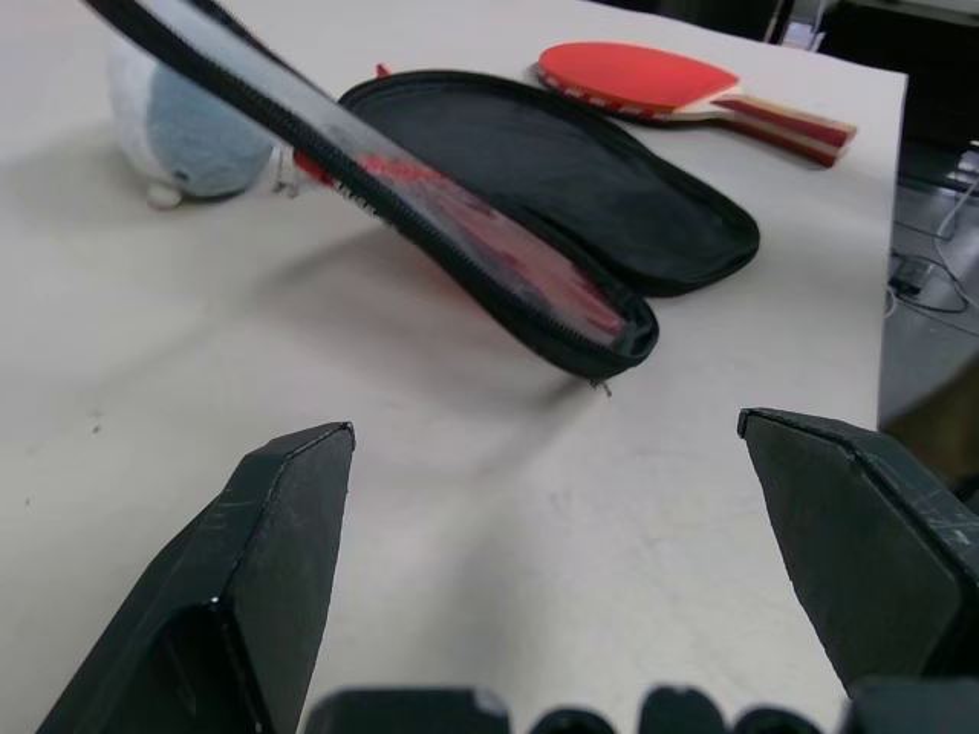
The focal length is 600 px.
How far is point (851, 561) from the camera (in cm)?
7.4
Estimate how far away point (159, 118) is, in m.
0.249
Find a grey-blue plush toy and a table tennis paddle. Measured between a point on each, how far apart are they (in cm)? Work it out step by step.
Grey-blue plush toy: at (188, 141), depth ≈ 25.7 cm
Table tennis paddle: at (640, 95), depth ≈ 43.0 cm
Offset in the image plane ≈ 25.8 cm
Depth offset = 43.0 − 25.7 = 17.3 cm
Straight-line distance = √(offset in the image plane² + depth offset²) = √(25.8² + 17.3²) = 31.1 cm
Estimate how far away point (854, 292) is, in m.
0.281
